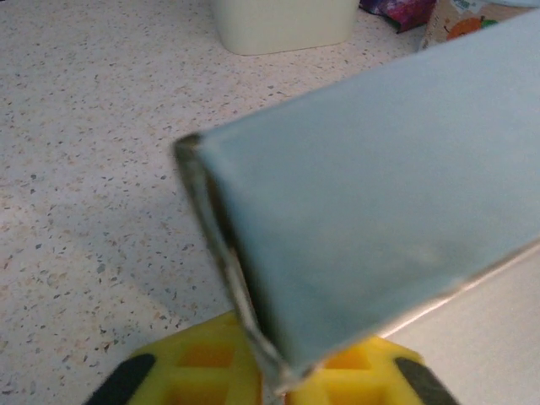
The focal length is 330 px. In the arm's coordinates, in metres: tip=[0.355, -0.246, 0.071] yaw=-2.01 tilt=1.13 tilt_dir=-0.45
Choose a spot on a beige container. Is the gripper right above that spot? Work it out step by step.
Beige container: pixel (283, 22)
Going straight down, the gripper lands at: (270, 365)
Gap right in the picture ~ 0.006 m
Gap up in the picture ~ 0.239 m
Picture right, in the arm's axes = (cos(yaw), sin(yaw)) = (cos(-2.01), sin(-2.01)) = (-0.425, -0.905)
Picture up, in the arm's axes = (-sin(yaw), cos(yaw)) = (0.905, -0.425)
Move = gap right * picture right + gap up * picture up = 0.006 * (-0.425, -0.905) + 0.239 * (0.905, -0.425) = (0.214, -0.107) m
Goal = tip + move = (0.355, -0.246) + (0.214, -0.107) = (0.569, -0.353) m
Length of the move = sqrt(0.214**2 + (-0.107)**2) = 0.239 m
Lined up (within 0.02 m)? 0.239 >= 0.02, so no
